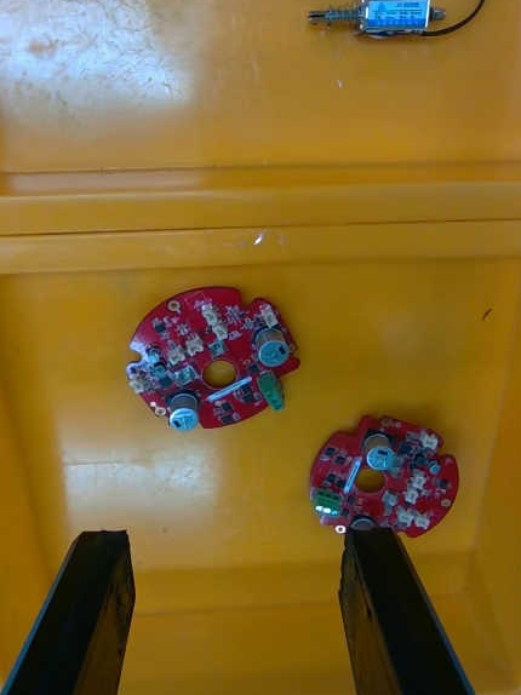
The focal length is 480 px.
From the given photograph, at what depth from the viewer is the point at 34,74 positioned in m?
0.209

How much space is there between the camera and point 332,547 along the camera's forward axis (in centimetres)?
33.9

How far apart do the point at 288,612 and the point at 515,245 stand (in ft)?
0.962

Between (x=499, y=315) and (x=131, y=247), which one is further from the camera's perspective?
(x=499, y=315)

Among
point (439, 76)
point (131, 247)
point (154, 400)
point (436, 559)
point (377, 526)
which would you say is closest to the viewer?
point (131, 247)

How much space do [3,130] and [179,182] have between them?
0.321 ft

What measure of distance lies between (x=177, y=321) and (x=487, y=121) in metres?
0.187

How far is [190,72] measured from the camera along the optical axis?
0.704 ft

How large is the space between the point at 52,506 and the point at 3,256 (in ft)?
0.629

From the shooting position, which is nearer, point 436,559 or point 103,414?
point 103,414

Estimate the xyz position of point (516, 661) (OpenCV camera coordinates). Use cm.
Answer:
(15.8, 19.4, 31.1)

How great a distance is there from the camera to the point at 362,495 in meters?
0.312

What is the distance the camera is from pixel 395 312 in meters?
0.271

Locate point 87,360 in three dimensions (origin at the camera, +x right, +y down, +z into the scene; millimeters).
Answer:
(-98, 7, 267)

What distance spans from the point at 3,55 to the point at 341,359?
0.754 ft

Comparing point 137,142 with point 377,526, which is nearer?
point 137,142

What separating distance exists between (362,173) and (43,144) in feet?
0.507

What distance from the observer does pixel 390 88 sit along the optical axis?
22.5 centimetres

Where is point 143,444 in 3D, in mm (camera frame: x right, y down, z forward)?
(-72, 60, 293)

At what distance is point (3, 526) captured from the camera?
0.270 m

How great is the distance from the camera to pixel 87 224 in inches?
6.99

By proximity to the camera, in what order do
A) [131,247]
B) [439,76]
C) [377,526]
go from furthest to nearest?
[377,526] → [439,76] → [131,247]

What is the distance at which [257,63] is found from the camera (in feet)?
0.708
